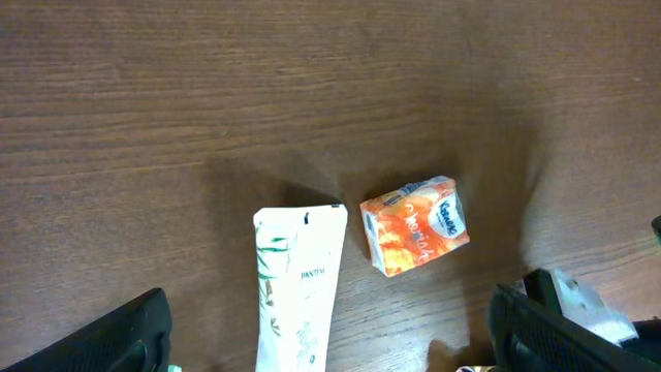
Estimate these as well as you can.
1. Suppose I flip the picture like a mirror. Where does the orange Kleenex pack land relative to the white Pantene tube: right or left?
left
2. Suppose the orange Kleenex pack is rotated so it points at the white Pantene tube. Does it then point right or left in the camera's view?
left
